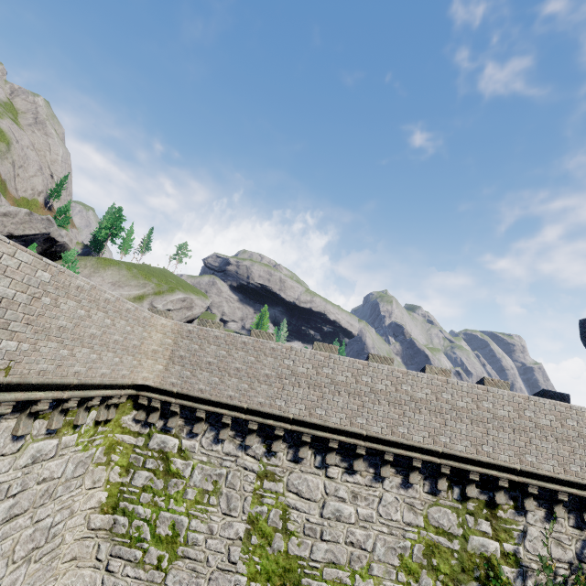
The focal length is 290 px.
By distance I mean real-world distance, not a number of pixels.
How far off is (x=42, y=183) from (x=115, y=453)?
78878 millimetres

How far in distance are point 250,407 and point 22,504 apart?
20.9ft

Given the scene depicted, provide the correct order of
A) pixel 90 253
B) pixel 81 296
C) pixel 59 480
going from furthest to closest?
pixel 90 253 → pixel 59 480 → pixel 81 296

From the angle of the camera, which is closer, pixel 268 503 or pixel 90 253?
pixel 268 503

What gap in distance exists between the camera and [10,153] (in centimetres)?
5938

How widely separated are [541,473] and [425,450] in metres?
3.95

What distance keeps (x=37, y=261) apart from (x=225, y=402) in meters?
7.25

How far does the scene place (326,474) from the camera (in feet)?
34.8

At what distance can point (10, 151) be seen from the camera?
59500 millimetres

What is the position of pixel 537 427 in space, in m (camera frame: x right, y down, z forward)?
(8.85, 4.86, 10.62)

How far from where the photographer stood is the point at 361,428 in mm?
10609

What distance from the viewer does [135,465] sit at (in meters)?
10.7

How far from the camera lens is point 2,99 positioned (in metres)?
70.1

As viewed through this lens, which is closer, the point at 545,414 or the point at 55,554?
the point at 55,554

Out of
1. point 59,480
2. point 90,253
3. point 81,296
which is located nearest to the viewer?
point 81,296

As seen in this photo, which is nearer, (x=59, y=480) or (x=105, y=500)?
(x=59, y=480)

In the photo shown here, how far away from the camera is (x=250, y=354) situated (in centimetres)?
1140

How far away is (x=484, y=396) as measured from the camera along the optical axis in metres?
10.9

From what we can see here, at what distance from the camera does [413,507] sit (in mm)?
10297

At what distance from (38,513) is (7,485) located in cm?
187

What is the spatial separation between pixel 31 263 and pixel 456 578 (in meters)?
15.2

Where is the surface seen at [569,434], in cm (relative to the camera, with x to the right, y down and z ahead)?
(998, 510, 1055)

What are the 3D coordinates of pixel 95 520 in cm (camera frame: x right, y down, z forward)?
(-677, 780, 1005)
